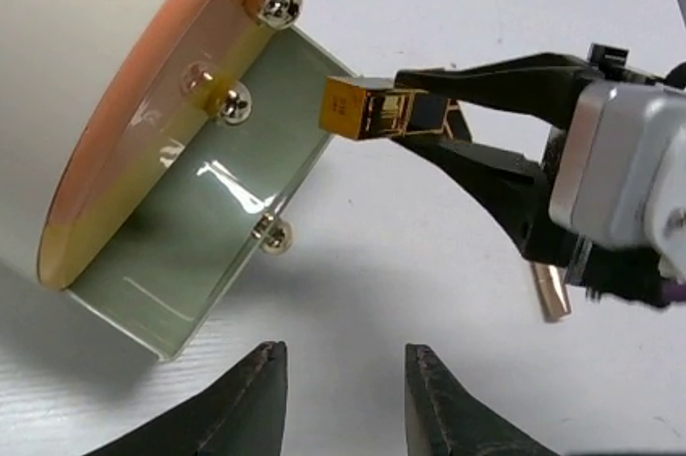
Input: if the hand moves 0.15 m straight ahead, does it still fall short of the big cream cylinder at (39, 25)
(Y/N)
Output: N
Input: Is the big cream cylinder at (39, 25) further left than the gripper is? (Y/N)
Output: Y
